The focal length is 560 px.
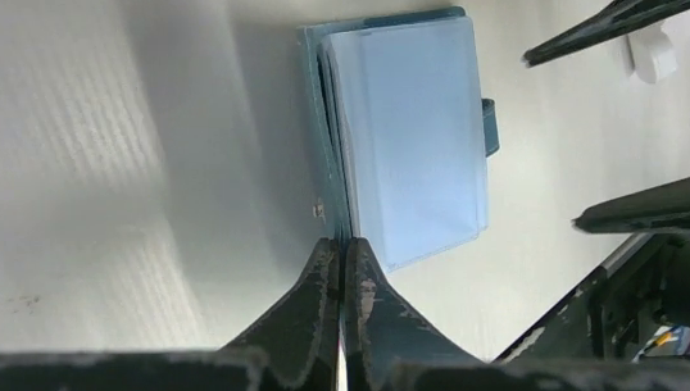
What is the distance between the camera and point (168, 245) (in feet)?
0.585

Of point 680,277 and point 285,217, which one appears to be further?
point 680,277

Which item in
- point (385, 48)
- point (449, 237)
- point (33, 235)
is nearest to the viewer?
point (33, 235)

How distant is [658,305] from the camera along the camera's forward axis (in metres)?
0.402

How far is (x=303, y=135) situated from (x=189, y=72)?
48 millimetres

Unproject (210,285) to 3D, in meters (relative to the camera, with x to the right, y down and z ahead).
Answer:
(-0.045, 0.030, 0.190)

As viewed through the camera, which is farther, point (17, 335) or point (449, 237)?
point (449, 237)

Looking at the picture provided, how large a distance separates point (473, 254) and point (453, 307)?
28 millimetres

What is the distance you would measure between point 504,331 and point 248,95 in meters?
0.202

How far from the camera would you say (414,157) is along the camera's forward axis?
0.712 feet

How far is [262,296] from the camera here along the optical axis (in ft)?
0.666

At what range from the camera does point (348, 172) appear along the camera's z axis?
205 millimetres

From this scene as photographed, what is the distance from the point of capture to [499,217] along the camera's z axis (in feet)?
0.943

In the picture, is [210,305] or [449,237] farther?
[449,237]

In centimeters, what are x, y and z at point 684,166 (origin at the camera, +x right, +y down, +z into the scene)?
(27.0, -2.3, 43.5)

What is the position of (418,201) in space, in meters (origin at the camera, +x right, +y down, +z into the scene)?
(0.030, 0.002, 0.222)

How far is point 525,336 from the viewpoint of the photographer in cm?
32.1

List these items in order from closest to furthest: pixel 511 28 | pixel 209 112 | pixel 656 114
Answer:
1. pixel 209 112
2. pixel 511 28
3. pixel 656 114

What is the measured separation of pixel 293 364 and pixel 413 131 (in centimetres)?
15.5

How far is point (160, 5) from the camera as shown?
16.5 centimetres

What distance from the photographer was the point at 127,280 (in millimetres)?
172

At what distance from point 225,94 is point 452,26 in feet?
0.309

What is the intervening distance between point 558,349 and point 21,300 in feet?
0.986
